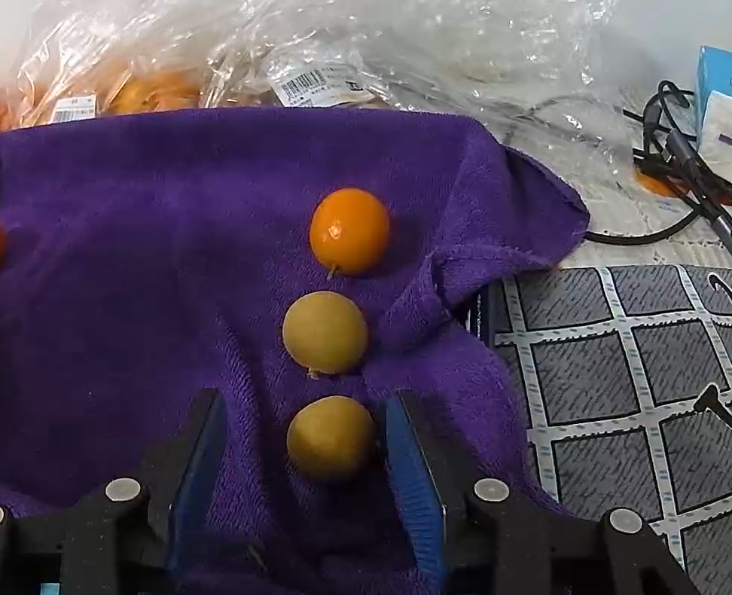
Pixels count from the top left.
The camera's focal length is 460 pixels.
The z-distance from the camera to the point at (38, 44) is 25.4 cm.
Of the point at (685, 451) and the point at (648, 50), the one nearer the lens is the point at (685, 451).
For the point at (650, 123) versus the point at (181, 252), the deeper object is the point at (650, 123).
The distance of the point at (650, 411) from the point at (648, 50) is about 33.1 cm.
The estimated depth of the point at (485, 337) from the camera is 12.9 cm.
